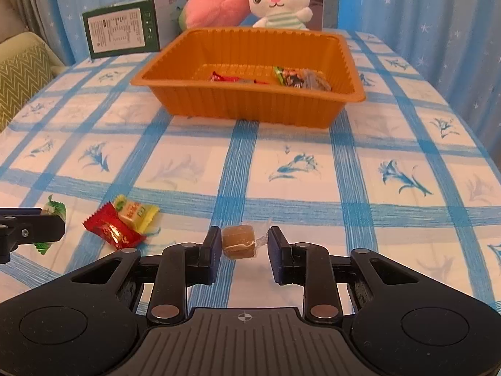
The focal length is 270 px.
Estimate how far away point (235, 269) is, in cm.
19.9
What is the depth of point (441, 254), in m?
0.188
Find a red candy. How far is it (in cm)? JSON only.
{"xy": [113, 229], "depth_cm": 20.4}
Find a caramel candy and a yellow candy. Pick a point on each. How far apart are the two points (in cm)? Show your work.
Caramel candy: at (238, 241), depth ≈ 13.4 cm
Yellow candy: at (134, 209), depth ≈ 22.9 cm
Difference across the image ≈ 9.5 cm
Depth difference = 22.9 - 13.4 = 9.5 cm
Total distance = √(difference across the image² + depth difference²) = √(9.5² + 9.5²) = 13.4 cm
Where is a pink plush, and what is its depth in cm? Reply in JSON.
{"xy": [216, 6], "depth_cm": 53.5}
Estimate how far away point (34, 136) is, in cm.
34.5
